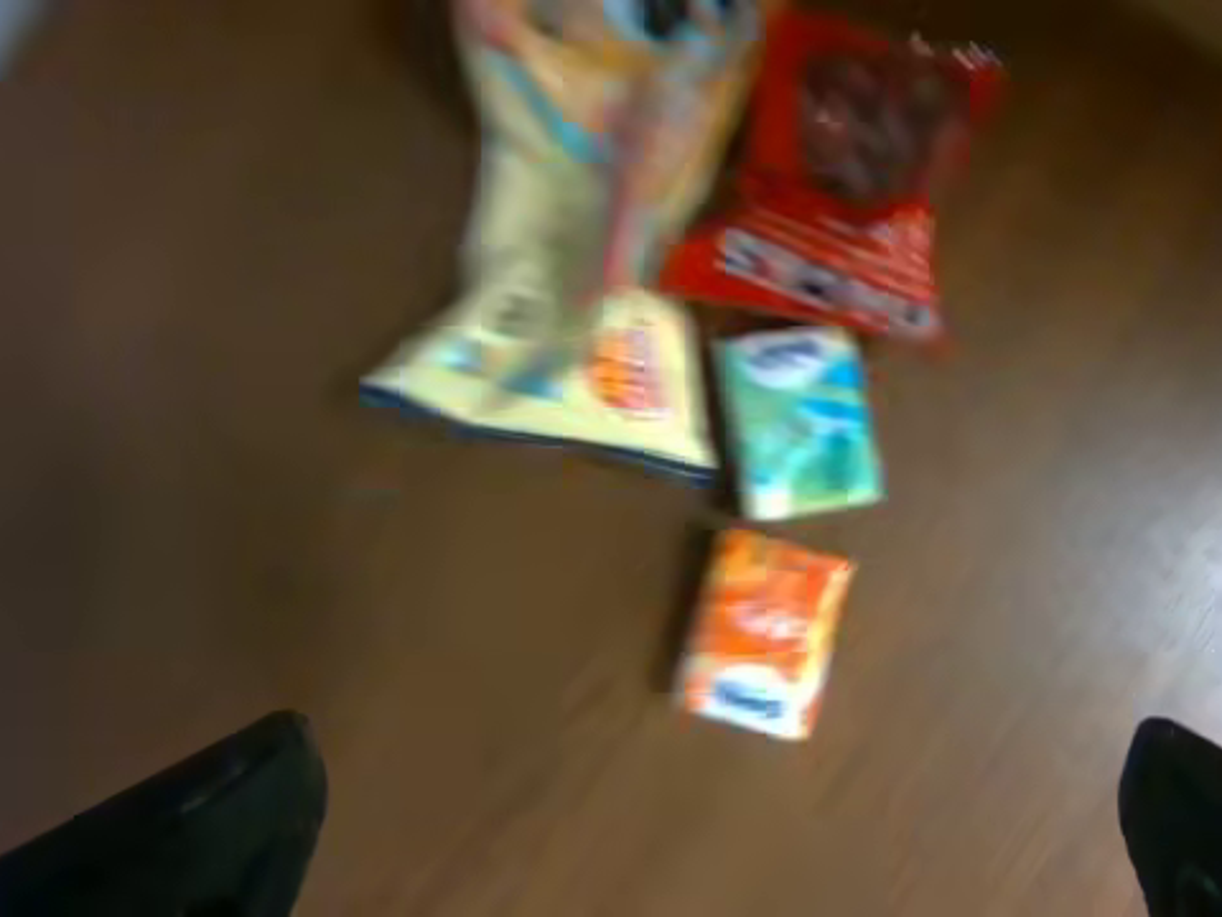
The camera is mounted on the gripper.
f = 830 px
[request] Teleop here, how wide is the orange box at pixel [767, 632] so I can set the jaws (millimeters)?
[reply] about 60 mm
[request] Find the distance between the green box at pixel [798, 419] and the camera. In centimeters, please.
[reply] about 33.4 cm
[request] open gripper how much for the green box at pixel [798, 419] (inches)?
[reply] about 2.2 in
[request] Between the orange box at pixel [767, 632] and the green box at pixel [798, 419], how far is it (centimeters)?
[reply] about 8.7 cm
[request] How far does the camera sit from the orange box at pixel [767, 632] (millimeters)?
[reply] about 332 mm
